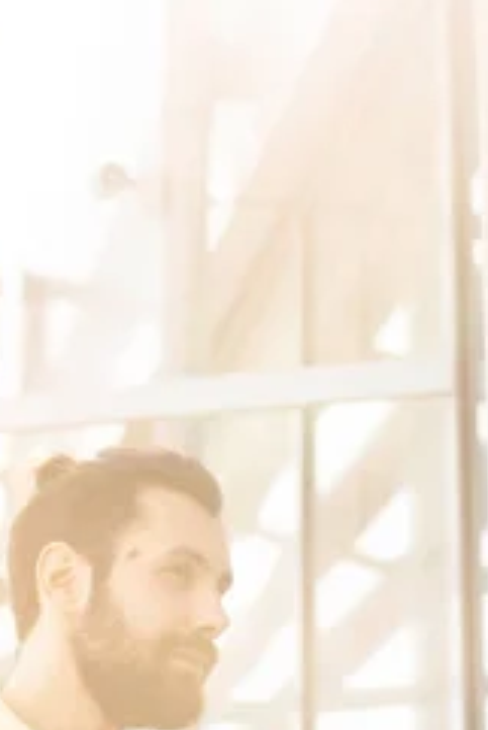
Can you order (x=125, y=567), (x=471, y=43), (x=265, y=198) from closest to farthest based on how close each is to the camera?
(x=125, y=567) → (x=471, y=43) → (x=265, y=198)

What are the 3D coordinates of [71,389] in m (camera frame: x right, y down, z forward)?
(-0.43, 0.06, 4.94)

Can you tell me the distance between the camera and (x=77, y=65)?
262 inches

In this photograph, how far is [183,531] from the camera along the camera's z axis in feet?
8.19

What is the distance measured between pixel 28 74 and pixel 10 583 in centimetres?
457

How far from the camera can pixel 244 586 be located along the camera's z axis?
5456mm

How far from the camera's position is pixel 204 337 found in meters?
5.70

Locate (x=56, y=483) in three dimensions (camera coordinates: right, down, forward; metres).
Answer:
(-0.24, 0.15, 2.56)

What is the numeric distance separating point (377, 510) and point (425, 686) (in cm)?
57

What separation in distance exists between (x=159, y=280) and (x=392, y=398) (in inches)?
53.9

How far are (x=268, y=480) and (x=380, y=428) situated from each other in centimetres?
54

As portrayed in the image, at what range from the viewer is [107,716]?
2.40m

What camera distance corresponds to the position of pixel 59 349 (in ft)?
20.6

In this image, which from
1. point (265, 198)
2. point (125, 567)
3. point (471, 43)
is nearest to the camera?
point (125, 567)

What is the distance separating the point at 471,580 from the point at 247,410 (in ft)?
2.33

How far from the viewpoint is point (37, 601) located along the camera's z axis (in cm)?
250

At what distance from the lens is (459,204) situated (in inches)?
192

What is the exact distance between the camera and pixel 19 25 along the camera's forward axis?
6.76 meters

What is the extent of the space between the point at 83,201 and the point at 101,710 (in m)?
4.23

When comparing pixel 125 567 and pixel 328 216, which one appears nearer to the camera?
pixel 125 567

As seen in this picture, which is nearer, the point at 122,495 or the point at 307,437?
the point at 122,495

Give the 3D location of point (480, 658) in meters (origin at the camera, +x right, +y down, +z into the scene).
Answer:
(0.53, 0.66, 4.44)

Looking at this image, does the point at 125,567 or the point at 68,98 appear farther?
the point at 68,98
